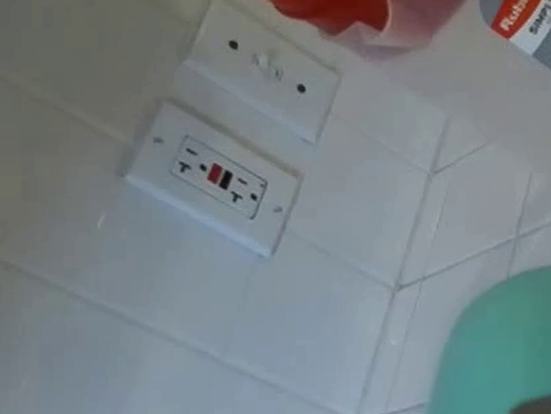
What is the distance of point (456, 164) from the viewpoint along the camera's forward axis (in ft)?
2.48

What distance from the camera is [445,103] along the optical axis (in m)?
0.47

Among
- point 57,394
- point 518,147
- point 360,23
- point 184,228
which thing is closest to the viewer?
point 360,23

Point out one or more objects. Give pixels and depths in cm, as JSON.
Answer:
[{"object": "cup", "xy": [498, 343], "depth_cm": 18.9}]

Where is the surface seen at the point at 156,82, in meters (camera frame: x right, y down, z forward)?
(-0.077, -0.083, 0.695)

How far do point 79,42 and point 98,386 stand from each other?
0.23 m

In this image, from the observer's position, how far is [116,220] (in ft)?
2.14

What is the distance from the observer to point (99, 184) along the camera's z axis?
0.66 metres

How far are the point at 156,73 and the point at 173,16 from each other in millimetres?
49

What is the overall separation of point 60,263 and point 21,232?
28 millimetres

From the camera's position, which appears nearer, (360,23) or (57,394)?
(360,23)

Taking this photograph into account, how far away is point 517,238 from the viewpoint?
62.4cm

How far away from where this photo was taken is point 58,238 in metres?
0.63

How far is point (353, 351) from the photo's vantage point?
2.313 feet

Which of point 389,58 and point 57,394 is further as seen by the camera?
point 57,394

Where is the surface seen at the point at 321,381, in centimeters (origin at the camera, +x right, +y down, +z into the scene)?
(3.3, 12.3, 68.6)

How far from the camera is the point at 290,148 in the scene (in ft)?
2.40

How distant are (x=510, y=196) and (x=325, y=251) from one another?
0.474ft
